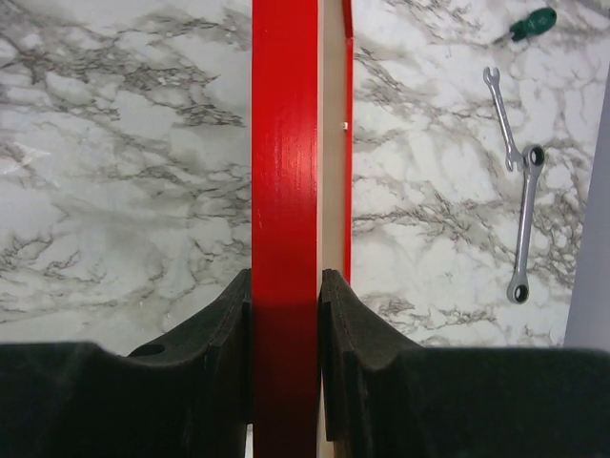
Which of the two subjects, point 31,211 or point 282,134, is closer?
point 282,134

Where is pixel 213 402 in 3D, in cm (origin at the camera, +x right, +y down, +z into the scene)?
(-1.7, 3.0, 6.6)

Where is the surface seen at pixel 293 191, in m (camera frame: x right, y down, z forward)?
(-0.004, -0.012, 0.112)

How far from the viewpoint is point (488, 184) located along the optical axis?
20.52 inches

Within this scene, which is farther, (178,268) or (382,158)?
(382,158)

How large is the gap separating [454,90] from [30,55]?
1.557 feet

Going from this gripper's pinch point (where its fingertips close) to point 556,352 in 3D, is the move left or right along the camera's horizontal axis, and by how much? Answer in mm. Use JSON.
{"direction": "right", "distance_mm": 29}

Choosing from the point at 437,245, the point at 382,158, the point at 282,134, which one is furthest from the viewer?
the point at 437,245

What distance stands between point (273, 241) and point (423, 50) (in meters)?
0.461

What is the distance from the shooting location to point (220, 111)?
39.3 cm

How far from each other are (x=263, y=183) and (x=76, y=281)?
32.5 cm

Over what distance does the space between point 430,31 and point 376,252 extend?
11.52 inches

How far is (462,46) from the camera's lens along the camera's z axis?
1.631 ft

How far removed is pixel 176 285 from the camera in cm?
38.4

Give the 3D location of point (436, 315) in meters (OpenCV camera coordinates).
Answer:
(0.172, 0.113, 0.499)

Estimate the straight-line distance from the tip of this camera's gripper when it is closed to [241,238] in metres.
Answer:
0.261

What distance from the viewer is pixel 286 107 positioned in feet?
0.359

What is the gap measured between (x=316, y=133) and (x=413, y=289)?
41.2cm

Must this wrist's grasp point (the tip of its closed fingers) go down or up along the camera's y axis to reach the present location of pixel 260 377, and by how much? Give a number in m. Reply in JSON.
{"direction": "down", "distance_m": 0.025}

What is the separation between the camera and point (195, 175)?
15.23 inches

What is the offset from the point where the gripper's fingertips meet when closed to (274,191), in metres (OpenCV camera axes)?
(-0.004, -0.031, -0.037)

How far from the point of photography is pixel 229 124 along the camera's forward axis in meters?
0.396

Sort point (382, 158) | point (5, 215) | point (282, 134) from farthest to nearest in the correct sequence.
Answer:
point (382, 158), point (5, 215), point (282, 134)

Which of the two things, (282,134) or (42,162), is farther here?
(42,162)

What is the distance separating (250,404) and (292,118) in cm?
8.4

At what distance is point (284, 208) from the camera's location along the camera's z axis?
11.2 cm

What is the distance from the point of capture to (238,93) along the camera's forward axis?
1.306 ft
